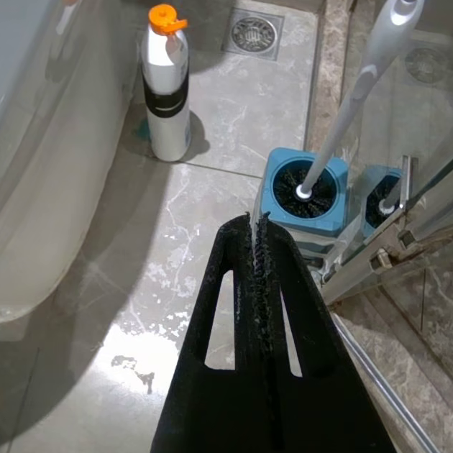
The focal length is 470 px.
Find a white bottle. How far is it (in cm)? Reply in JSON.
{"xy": [167, 90], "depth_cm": 58.5}
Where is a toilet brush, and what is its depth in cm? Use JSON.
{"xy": [357, 97], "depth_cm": 39.0}
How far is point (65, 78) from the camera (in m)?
0.428
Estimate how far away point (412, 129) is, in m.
0.395
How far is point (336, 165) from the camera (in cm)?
56.8
